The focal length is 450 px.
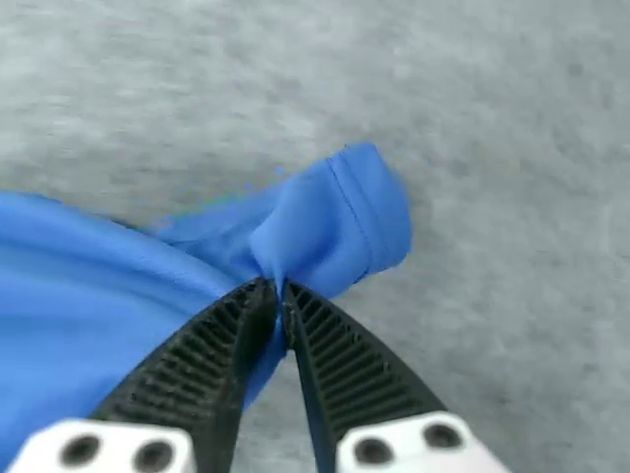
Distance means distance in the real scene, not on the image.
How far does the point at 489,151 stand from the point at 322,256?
0.317 ft

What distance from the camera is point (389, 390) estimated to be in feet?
0.30

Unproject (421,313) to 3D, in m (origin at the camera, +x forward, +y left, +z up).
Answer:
(0.204, -0.051, -0.038)

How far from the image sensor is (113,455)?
2.78 inches

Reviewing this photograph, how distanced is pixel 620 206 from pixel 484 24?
103mm

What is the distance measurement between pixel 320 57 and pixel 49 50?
11.6cm

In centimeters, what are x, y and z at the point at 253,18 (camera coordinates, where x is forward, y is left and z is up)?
(19.3, 2.4, 9.1)

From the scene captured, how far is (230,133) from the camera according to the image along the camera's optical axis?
0.20 metres

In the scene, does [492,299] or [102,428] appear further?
[492,299]

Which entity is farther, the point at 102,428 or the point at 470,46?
the point at 470,46

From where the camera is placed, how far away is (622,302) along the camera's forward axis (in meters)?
0.21

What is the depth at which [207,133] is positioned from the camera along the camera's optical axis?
19.6 cm

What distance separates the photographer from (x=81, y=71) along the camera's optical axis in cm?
19.3

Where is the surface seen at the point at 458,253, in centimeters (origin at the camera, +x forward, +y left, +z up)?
(20.4, -6.8, -1.0)

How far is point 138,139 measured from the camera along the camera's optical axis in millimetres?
195

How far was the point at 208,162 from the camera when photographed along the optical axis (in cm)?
19.7

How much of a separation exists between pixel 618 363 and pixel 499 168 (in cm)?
10.7

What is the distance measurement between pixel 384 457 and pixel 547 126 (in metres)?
0.18

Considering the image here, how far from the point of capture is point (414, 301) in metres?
0.20

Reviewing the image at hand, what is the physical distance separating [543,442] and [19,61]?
290 mm

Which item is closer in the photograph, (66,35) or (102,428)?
(102,428)
